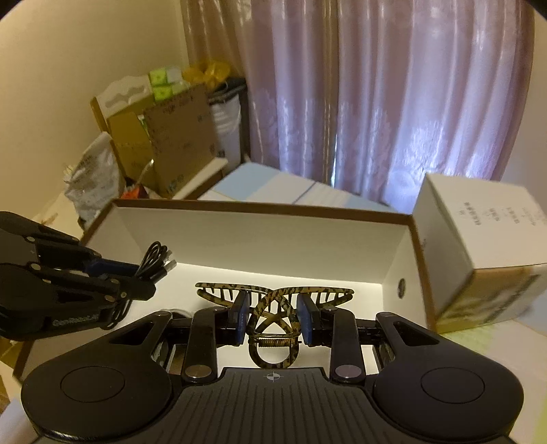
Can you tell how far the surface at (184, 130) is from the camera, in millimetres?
It's about 970 mm away.
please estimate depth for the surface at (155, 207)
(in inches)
10.3 in or so.
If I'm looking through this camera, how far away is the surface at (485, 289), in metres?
Close to 0.159 m.
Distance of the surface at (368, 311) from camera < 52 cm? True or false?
true
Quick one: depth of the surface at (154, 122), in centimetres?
The depth is 80.1 cm.
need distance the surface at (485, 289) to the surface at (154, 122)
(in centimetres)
~100.6 cm
